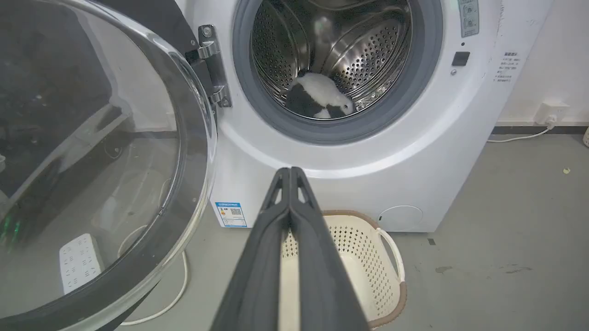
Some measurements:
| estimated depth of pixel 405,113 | 0.427 m |
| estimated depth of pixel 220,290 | 0.561 m |
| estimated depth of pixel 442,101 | 0.402 m |
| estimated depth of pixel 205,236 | 0.689 m |
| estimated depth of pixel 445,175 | 0.484 m |
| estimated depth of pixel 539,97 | 0.882 m |
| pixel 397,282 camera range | 0.413 m |
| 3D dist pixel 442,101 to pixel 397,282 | 0.346 m |
